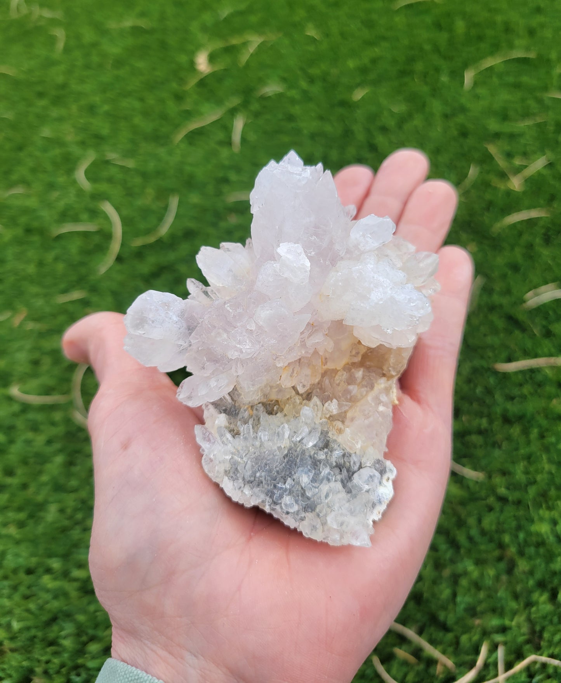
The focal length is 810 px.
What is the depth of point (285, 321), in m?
0.209
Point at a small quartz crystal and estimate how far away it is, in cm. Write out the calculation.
Position in the image: (297, 354)
Edge pixels: (292, 151), (297, 529)
Apparent size = √((297 - 292)² + (529 - 151)²) = 378 px
Real size ≈ 10.2 cm
Distance = focal length × real size / apparent size = 810 × 10.2 / 378 = 21.9 cm
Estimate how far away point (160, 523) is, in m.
0.216
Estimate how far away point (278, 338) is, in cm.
21.2
